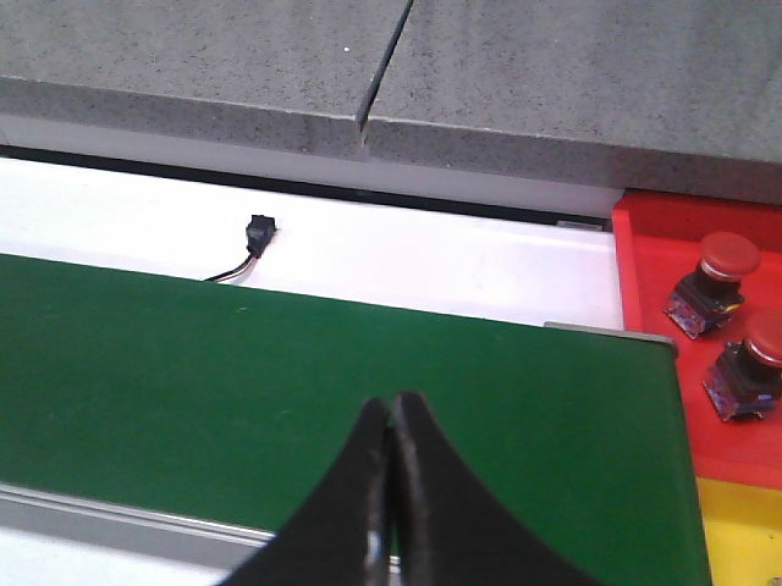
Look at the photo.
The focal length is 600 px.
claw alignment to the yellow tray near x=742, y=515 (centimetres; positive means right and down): [20.2, 18.2]
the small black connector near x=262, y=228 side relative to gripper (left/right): left
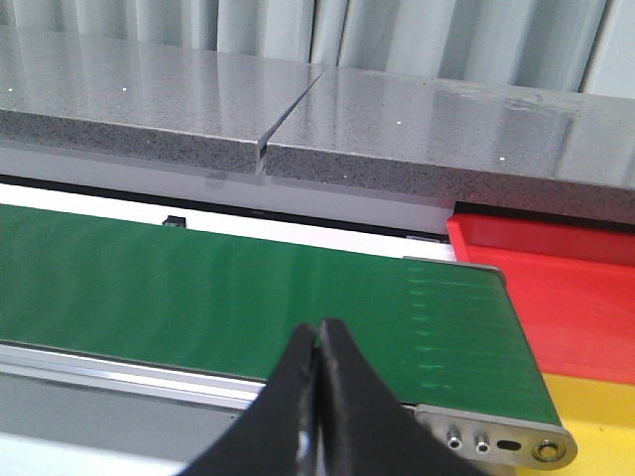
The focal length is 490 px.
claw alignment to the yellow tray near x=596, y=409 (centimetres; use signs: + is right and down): [18.8, 16.3]
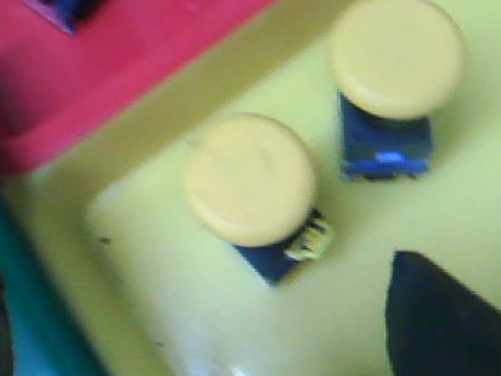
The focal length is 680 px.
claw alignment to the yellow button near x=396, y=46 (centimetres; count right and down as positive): [5.5, -2.4]
